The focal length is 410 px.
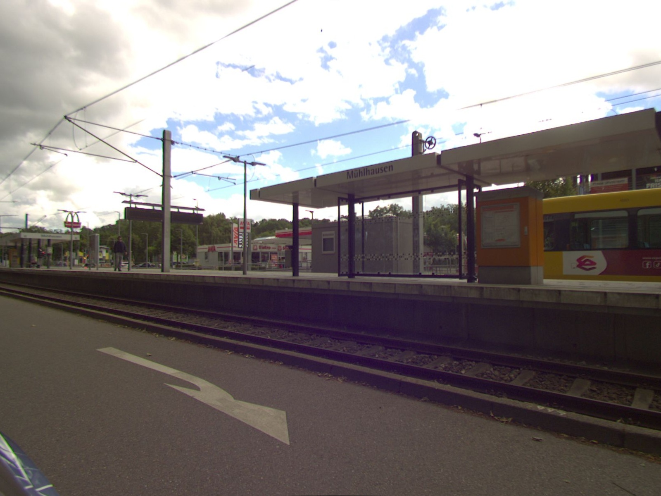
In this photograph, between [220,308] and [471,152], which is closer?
[471,152]

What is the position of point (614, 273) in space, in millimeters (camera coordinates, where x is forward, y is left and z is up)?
(11811, -8222, -718)

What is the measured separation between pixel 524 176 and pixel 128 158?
16.7 m

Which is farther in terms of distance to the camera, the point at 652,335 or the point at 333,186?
the point at 333,186

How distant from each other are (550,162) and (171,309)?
11.1m

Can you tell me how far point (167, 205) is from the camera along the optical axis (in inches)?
777

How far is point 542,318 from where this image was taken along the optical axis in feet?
22.9

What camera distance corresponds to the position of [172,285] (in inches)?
619

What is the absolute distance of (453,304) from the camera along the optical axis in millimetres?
8043

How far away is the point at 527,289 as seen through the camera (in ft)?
21.5

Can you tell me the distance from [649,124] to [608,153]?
1.49 meters

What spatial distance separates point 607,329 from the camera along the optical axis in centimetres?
634

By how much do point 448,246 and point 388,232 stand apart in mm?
24395

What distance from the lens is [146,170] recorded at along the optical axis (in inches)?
756

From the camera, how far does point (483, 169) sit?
8664 millimetres

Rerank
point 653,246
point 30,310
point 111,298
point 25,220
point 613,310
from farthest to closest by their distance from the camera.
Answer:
1. point 25,220
2. point 111,298
3. point 30,310
4. point 653,246
5. point 613,310

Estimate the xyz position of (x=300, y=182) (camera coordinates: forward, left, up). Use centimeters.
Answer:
(1113, 79, 172)

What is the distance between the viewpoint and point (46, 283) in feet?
91.6

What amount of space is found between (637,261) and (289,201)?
10133 millimetres

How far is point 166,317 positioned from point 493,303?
9.30m

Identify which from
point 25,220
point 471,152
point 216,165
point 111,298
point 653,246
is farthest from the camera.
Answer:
point 25,220

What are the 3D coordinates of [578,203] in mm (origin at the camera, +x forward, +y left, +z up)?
(12555, -7634, 1324)

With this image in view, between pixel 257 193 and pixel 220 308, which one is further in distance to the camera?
pixel 220 308
